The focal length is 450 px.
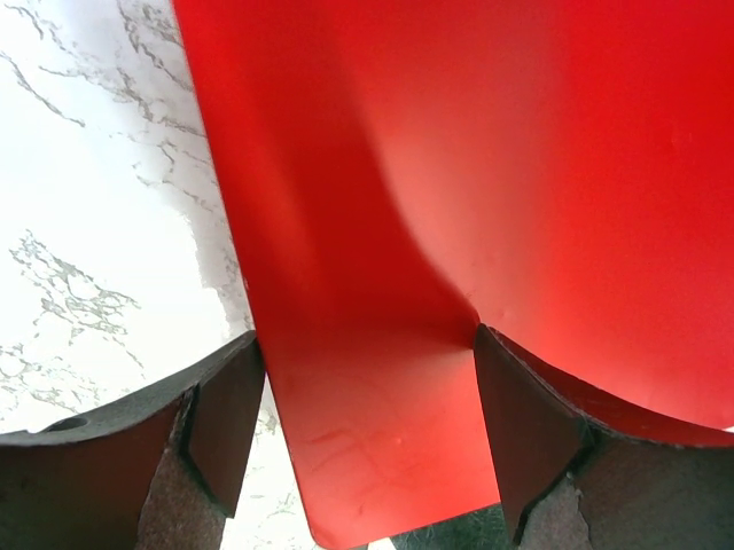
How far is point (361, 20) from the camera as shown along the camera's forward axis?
11.8 cm

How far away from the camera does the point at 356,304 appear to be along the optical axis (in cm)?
13.5

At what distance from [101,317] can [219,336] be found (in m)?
0.05

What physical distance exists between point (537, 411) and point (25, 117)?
184mm

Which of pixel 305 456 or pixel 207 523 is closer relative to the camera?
pixel 207 523

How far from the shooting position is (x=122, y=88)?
157 millimetres

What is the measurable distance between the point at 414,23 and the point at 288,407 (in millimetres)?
117

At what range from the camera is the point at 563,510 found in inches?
3.13

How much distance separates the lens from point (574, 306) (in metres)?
0.16

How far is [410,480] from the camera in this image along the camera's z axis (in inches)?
6.28

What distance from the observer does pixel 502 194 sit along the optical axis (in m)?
0.14

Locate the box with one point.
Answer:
(379, 435)

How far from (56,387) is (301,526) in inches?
5.72

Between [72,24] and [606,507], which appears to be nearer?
[606,507]

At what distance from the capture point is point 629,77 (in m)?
0.14

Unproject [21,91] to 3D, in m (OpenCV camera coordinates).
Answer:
(-0.119, -0.063, 0.150)

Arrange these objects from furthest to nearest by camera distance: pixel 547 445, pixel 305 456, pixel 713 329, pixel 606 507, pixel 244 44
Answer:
pixel 713 329, pixel 305 456, pixel 244 44, pixel 547 445, pixel 606 507

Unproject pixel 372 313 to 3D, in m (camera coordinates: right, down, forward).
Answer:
(0.000, 0.011, 0.137)
